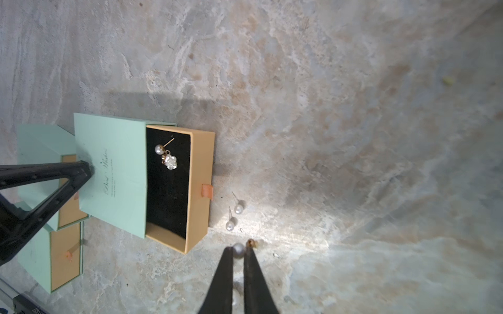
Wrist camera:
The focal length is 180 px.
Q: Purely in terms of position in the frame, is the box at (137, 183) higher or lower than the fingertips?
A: Higher
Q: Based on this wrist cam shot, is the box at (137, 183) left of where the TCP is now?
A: Yep
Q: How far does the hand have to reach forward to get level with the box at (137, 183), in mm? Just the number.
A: 58
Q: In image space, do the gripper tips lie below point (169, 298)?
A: Nope
